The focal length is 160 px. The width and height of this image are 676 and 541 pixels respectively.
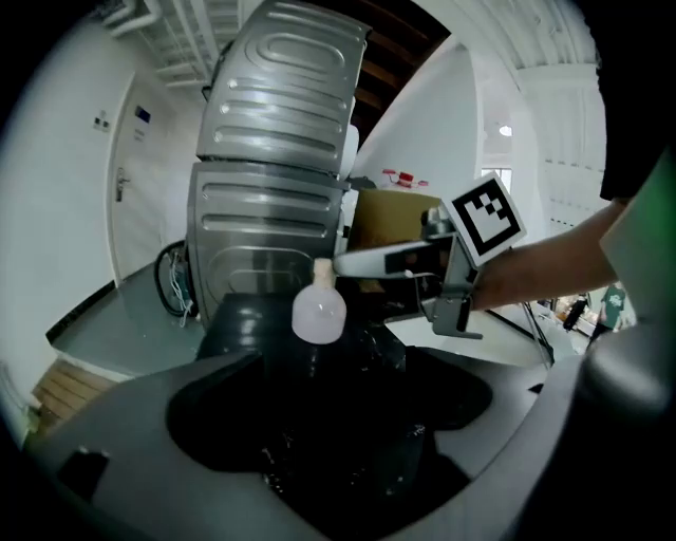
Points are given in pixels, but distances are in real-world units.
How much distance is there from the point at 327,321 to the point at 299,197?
1.411 ft

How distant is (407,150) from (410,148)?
0.038 meters

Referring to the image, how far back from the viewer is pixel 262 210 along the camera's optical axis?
0.451 m

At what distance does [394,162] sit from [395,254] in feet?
5.269

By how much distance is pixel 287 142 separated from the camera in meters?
0.395

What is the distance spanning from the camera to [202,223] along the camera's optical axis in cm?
38.8

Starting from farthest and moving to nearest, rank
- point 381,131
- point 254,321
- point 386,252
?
point 381,131, point 254,321, point 386,252

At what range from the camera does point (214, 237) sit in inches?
16.44

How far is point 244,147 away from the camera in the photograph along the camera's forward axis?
0.356 m

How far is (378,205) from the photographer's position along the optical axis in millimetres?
651

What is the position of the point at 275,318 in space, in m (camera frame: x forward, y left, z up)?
(0.237, 0.100, -0.073)

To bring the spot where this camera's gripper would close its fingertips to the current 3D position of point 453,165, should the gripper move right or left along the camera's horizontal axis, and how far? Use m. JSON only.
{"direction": "right", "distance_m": 0.742}

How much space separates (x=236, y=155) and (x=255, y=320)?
18.42 inches

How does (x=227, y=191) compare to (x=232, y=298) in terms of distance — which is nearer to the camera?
(x=232, y=298)

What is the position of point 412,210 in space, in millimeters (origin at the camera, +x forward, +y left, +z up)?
(494, -251, 209)

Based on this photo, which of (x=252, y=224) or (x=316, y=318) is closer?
(x=316, y=318)

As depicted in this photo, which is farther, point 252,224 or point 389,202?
point 389,202

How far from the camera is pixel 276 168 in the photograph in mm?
418

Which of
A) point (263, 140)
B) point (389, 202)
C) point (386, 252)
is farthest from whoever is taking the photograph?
point (389, 202)

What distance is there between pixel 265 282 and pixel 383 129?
1934 millimetres

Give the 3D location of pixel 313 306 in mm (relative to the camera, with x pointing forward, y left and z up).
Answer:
(193, 31, -43)

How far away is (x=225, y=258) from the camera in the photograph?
17.78 inches

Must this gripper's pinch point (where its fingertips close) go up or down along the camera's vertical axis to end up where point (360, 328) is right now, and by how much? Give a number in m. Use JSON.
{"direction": "down", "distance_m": 0.040}

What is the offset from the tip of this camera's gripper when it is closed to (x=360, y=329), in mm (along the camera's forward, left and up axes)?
(145, -29, -41)

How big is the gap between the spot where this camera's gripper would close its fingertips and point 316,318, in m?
0.090

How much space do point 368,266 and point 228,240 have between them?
1.558ft

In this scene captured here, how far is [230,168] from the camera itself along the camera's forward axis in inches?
14.48
